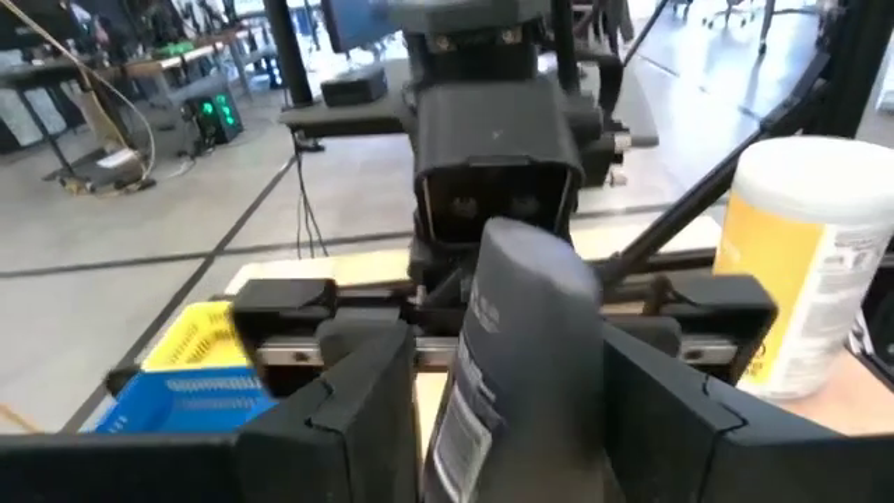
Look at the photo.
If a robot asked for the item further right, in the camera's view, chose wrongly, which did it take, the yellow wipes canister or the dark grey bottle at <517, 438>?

the dark grey bottle

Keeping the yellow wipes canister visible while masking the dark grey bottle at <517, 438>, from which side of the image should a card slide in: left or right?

left

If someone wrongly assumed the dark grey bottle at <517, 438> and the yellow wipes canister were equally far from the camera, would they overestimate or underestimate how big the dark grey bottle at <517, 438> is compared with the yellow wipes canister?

overestimate

